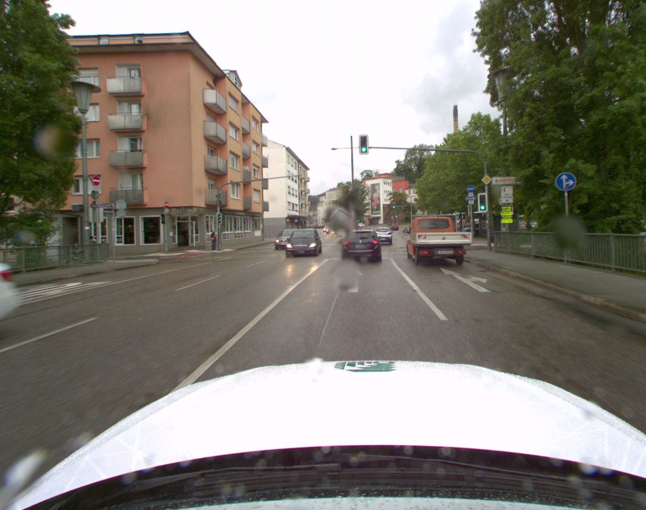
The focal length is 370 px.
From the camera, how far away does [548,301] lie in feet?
22.6

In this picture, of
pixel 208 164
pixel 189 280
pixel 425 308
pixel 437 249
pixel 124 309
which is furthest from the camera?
pixel 208 164

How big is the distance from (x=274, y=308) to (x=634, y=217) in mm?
17805

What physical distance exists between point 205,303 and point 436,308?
4615 mm

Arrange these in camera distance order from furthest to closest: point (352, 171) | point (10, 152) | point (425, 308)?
point (352, 171)
point (10, 152)
point (425, 308)

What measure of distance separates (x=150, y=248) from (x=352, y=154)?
22382 mm

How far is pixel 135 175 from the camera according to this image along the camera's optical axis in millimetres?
31159

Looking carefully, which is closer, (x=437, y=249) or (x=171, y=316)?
(x=171, y=316)

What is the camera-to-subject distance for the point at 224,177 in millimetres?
35367

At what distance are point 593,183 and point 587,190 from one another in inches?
17.8

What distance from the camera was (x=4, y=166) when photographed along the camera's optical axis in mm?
19215

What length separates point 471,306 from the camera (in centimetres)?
658

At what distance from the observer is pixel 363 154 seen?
19514mm

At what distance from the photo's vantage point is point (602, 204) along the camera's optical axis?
46.9 ft

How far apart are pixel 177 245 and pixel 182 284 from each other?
74.6ft

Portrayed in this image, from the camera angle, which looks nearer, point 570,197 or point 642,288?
point 642,288

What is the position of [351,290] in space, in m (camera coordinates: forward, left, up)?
(8.62, -0.69, -0.80)

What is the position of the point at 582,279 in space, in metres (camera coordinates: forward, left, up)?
(8.29, -6.19, -0.60)

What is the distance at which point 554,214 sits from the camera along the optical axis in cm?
1564

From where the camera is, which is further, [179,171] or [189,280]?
[179,171]

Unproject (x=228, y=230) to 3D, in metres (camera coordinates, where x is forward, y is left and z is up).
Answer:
(38.97, 9.48, 2.59)

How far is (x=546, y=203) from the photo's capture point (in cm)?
1499

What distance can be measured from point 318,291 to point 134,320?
12.0 feet
